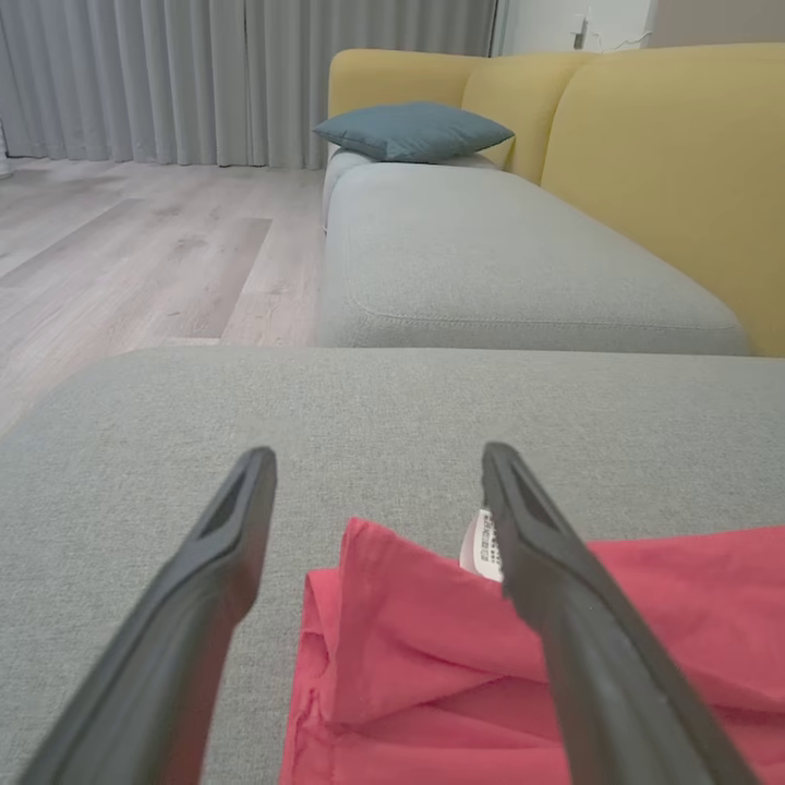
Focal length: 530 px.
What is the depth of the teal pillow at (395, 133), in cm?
172.5
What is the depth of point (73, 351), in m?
1.209
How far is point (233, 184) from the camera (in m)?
2.913
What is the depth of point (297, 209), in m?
2.513
